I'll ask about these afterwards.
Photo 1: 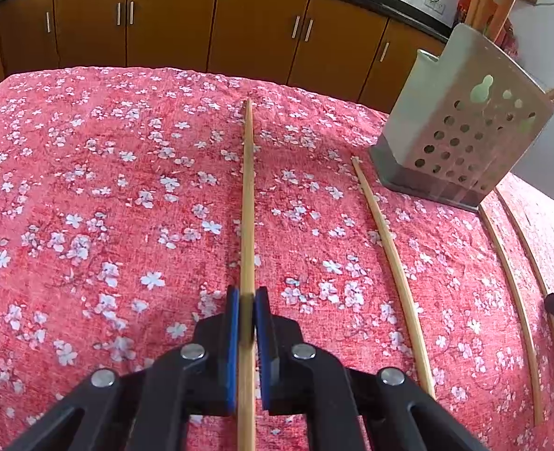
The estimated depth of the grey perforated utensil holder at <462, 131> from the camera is 0.175 metres.
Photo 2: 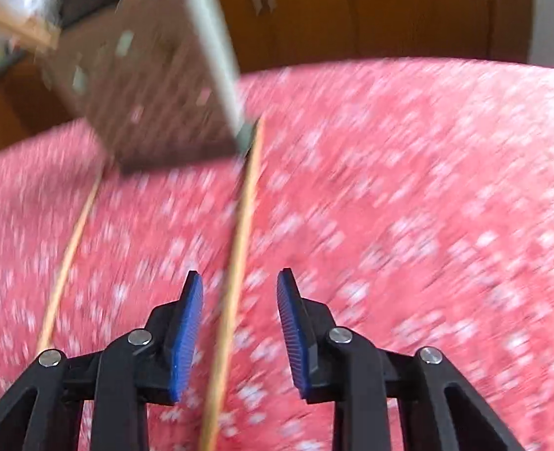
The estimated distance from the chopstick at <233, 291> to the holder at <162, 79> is 0.146 metres.
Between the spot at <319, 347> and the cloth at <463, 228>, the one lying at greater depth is the cloth at <463, 228>.
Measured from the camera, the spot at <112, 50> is 0.153 metres away.
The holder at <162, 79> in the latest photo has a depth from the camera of 0.178 metres.
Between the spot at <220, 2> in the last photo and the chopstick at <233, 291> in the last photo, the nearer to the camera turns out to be the chopstick at <233, 291> in the last photo.
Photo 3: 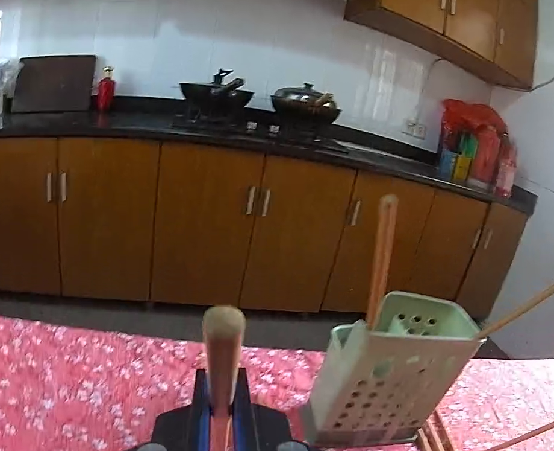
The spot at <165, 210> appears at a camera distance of 1.335 metres.
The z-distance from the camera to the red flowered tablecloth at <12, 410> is 0.243 metres.
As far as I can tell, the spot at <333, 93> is 1.894 metres from the camera.
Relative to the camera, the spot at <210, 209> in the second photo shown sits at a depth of 0.211 metres.
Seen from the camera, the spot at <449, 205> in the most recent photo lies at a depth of 1.615 metres.
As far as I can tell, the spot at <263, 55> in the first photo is 1.123 metres from the camera.
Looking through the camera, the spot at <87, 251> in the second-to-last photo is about 0.207 metres away.
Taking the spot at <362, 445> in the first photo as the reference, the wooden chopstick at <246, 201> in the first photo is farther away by 0.122 metres.
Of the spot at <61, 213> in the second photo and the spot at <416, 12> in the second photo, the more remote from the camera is the spot at <416, 12> in the second photo.
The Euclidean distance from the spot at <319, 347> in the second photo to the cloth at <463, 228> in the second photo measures 0.140 metres.
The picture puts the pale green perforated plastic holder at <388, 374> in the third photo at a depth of 0.279 metres.
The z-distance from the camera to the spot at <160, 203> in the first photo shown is 0.154 metres.
